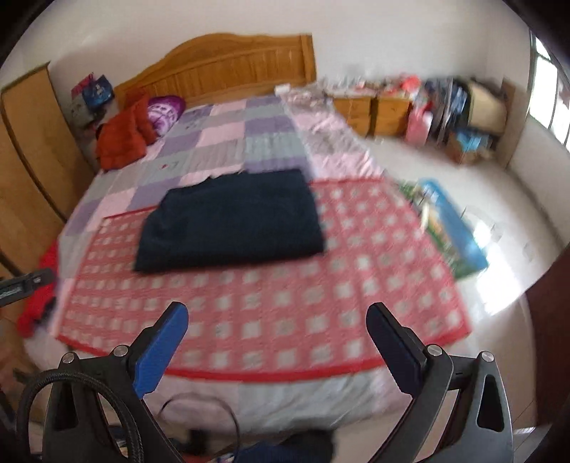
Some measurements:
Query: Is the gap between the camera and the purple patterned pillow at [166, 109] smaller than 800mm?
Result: Nope.
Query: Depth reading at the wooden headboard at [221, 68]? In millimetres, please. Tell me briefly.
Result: Along the camera's viewing axis, the wooden headboard at [221, 68] is 1546mm out.
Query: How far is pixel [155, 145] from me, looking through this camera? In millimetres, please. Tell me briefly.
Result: The camera is separated from pixel [155, 145] by 1428mm.
